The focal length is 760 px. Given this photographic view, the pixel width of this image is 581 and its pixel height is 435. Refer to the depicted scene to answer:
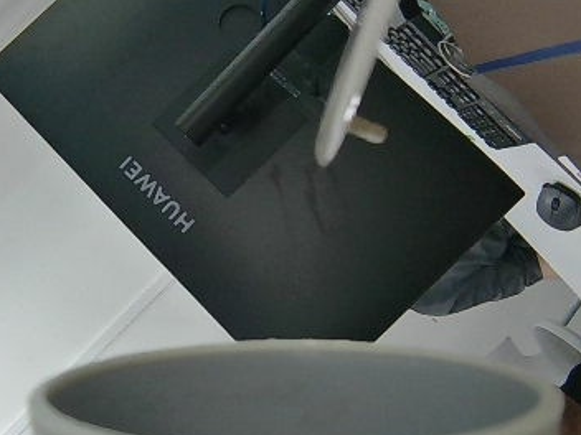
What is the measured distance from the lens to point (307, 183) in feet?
2.609

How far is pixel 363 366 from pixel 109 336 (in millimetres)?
2526

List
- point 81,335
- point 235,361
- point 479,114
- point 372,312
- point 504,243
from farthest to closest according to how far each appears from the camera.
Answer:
point 81,335, point 504,243, point 479,114, point 372,312, point 235,361

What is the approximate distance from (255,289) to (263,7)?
30.8 centimetres

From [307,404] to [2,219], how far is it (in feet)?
8.264

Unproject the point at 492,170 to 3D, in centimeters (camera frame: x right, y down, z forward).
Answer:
(20.3, -4.7, 79.4)

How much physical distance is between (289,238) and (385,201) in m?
0.104

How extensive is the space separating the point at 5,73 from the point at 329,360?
0.796m

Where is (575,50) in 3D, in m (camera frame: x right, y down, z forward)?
(0.202, -0.119, 0.567)

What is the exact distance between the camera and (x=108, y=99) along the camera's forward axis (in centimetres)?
83.3

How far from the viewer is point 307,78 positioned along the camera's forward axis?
0.819 m

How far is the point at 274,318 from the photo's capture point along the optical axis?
30.47 inches

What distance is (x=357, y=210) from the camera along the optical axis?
31.02 inches

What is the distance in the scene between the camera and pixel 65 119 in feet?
2.743

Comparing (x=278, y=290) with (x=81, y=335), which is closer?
(x=278, y=290)

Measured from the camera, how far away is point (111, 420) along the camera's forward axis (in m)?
0.147

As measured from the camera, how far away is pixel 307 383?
0.528 feet

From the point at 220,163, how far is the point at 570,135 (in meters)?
0.337

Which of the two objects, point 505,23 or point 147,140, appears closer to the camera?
point 505,23

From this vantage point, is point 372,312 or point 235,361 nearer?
point 235,361

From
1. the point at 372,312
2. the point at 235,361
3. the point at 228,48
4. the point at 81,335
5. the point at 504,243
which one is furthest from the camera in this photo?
the point at 81,335

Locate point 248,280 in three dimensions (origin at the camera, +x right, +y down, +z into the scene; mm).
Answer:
(-43, 65, 782)

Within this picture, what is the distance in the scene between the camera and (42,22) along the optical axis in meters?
0.865
